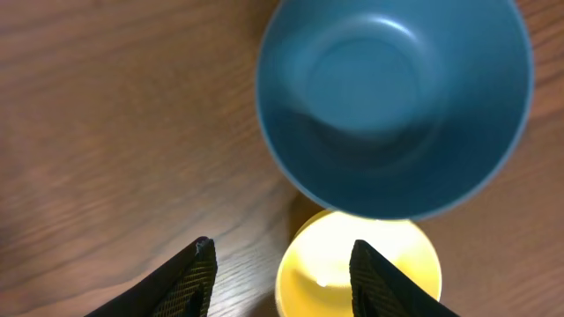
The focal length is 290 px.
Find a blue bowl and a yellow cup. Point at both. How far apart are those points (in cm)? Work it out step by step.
Blue bowl: pixel (394, 77), depth ≈ 23.1 cm
Yellow cup: pixel (312, 291), depth ≈ 24.6 cm
Difference across the image ≈ 19.2 cm
Depth difference = 24.6 − 23.1 = 1.5 cm
Straight-line distance = √(difference across the image² + depth difference²) = √(19.2² + 1.5²) = 19.3 cm
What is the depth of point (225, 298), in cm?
25.3
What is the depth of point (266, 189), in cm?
24.3
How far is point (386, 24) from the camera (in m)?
0.222
